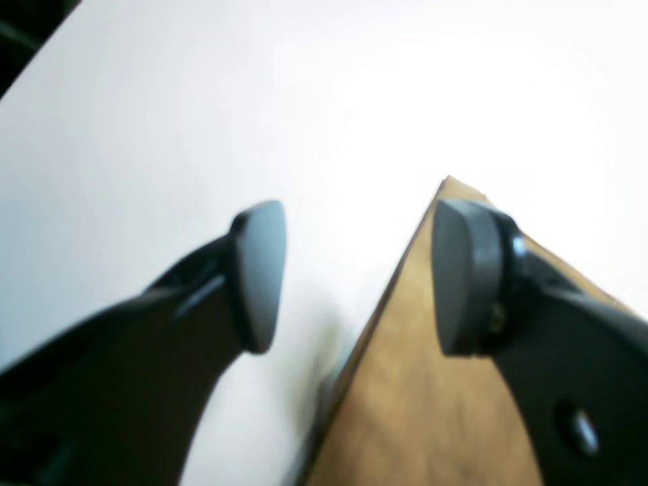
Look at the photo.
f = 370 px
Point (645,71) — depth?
Looks like 218 millimetres.

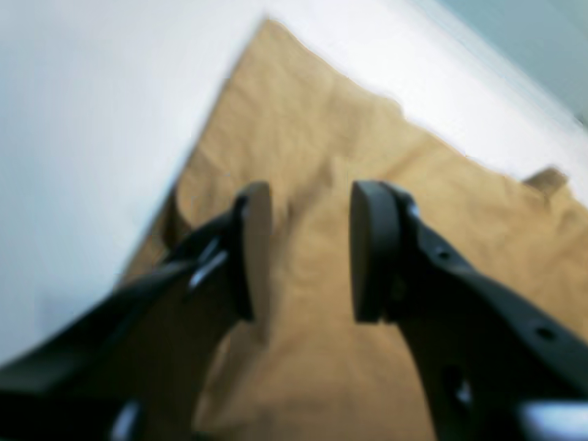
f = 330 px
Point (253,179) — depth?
Looks like 280 millimetres.

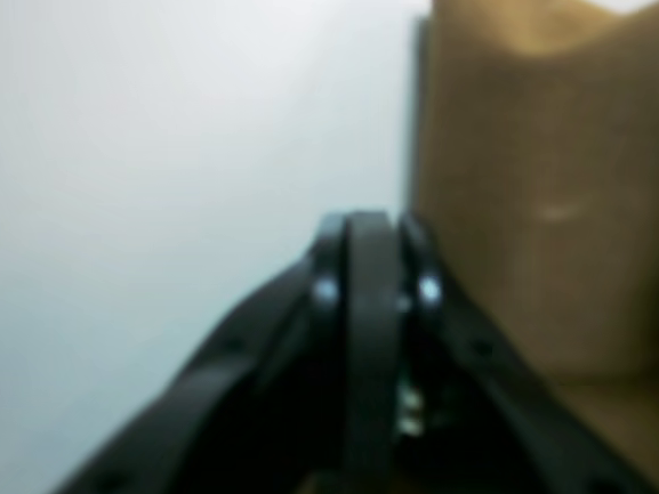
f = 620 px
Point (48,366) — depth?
Looks like 112 millimetres.

